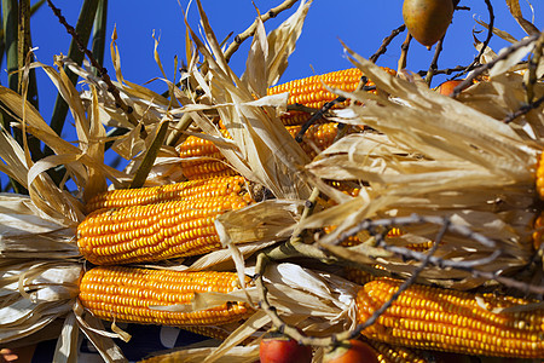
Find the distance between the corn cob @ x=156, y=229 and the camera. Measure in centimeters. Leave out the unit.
84.6
